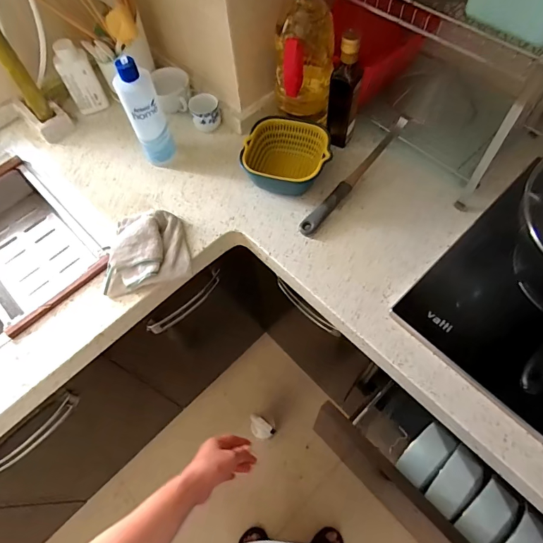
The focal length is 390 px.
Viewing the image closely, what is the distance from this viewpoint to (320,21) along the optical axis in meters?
0.63

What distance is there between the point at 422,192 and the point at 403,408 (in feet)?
1.53

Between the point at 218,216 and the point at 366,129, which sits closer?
the point at 218,216

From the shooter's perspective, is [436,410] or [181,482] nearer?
[181,482]

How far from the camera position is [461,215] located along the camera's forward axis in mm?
712

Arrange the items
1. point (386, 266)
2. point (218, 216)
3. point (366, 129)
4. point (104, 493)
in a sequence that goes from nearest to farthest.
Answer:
1. point (386, 266)
2. point (218, 216)
3. point (366, 129)
4. point (104, 493)

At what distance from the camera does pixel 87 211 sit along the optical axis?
766 mm

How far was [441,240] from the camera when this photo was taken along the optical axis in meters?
0.69

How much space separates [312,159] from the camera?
753 mm

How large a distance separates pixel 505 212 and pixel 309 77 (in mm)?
410

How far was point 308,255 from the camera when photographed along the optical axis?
695 mm

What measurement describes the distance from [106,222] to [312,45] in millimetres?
484

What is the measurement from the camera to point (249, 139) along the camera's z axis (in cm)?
73.4

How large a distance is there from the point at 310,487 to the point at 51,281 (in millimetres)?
986

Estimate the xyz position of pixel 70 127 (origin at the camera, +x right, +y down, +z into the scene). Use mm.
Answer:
(-441, -316, 864)

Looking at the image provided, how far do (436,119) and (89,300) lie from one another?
0.71 meters

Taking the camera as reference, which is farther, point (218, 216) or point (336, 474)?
point (336, 474)

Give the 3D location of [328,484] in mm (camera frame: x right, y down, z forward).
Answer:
(181, 671, 1246)

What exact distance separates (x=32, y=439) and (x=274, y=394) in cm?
80.4

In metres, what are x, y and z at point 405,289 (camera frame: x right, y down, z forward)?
(0.220, 0.030, 0.650)

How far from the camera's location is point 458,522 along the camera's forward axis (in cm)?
65.6

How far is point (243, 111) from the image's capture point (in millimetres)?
807

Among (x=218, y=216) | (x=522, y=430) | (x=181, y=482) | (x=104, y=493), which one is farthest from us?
(x=104, y=493)
